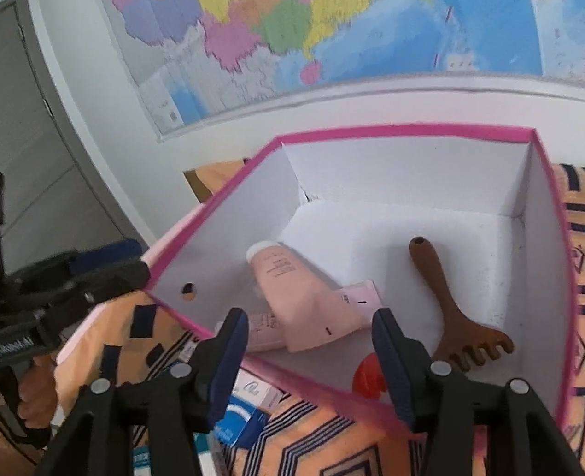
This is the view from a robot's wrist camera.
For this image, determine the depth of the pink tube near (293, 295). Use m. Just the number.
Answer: 0.226
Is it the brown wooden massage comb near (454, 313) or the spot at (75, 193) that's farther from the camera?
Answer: spot at (75, 193)
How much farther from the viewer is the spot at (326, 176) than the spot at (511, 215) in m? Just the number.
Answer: 0.112
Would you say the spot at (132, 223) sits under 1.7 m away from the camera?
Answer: yes
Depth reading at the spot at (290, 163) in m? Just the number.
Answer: 0.358
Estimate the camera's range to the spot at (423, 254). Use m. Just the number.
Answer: 0.238
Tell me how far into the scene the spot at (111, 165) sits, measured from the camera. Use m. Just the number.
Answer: 1.104
